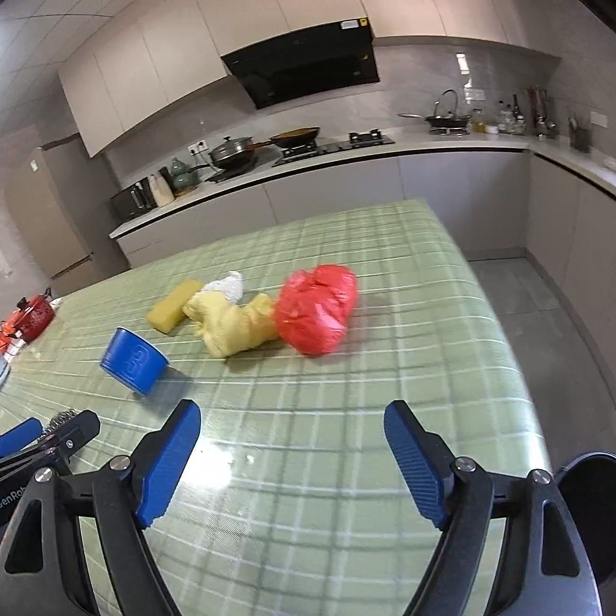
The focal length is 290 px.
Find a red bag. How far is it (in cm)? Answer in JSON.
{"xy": [315, 302], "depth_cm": 27.0}
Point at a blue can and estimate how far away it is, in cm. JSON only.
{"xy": [131, 360], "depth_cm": 28.2}
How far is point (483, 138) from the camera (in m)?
1.140
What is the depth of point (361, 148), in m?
1.309
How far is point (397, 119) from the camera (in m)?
1.499
